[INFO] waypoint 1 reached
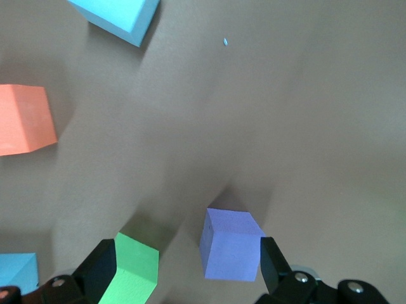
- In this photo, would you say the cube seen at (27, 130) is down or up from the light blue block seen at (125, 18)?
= down
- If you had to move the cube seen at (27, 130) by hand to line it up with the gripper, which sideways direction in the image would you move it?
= right
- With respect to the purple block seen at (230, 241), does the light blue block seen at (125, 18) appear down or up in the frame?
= up
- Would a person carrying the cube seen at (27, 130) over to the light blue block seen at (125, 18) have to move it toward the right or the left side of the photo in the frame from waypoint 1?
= right
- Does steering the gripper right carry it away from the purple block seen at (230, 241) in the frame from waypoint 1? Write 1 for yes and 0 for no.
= 0
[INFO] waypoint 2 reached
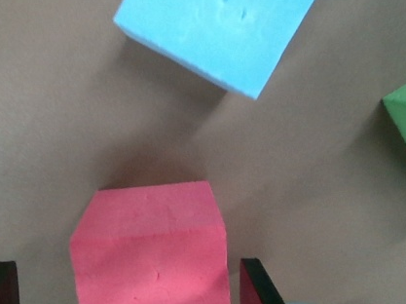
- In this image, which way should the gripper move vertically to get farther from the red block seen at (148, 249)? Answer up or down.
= down
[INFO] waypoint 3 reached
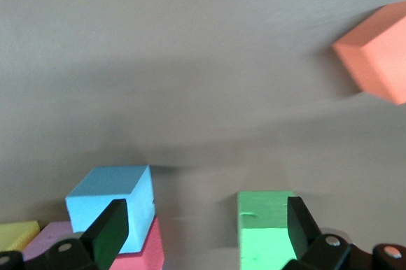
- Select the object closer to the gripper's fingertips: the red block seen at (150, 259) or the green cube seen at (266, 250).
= green cube
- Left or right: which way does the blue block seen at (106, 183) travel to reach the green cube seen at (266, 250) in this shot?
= right
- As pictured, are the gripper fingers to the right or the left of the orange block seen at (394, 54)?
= left
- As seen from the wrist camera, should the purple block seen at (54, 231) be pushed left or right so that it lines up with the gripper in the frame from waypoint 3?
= right
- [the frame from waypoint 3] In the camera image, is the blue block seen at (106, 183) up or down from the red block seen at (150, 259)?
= up
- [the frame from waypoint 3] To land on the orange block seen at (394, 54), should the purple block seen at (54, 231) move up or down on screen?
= up
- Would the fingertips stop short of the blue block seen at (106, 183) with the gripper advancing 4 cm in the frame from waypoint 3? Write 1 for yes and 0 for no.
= 1
